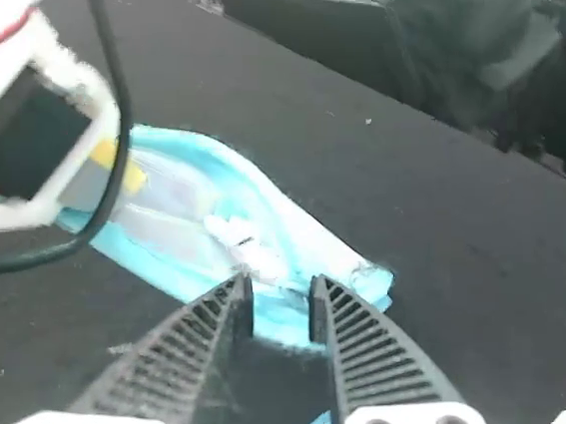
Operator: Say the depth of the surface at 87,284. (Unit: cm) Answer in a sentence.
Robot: The range from the camera to the surface at 87,284 is 30.4 cm.
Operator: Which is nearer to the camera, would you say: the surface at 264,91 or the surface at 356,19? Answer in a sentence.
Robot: In this photo, of the surface at 264,91 and the surface at 356,19, the one closer to the camera is the surface at 264,91.
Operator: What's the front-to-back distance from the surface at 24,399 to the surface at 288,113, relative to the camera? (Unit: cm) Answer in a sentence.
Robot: The depth of the surface at 288,113 exceeds that of the surface at 24,399 by 15.7 cm.
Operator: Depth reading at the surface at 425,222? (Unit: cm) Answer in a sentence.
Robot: The surface at 425,222 sits 34.4 cm from the camera.
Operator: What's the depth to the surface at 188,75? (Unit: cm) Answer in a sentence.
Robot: The z-distance from the camera to the surface at 188,75 is 44.4 cm.
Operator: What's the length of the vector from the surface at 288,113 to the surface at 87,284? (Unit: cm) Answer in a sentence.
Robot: The distance separating the surface at 288,113 and the surface at 87,284 is roughly 22.4 cm.
